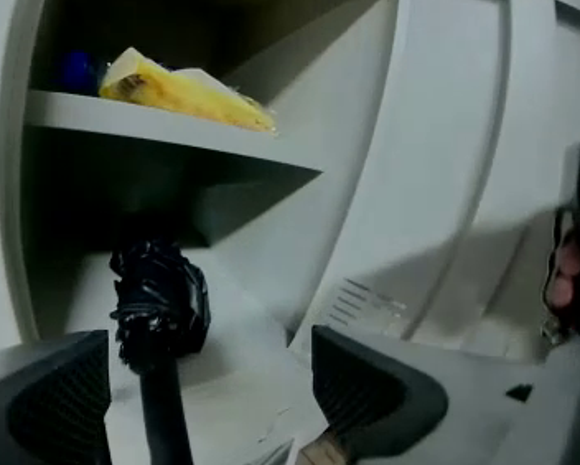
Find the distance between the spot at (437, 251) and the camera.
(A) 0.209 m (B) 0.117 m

(A)

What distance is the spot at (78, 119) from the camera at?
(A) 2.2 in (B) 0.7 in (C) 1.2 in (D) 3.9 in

(D)

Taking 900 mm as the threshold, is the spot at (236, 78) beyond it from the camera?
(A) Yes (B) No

(B)

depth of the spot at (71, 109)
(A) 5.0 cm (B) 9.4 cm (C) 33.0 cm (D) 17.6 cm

(B)

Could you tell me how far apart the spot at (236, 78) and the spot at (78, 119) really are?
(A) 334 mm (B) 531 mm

(A)

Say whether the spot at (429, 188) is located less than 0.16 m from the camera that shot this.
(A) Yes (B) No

(B)

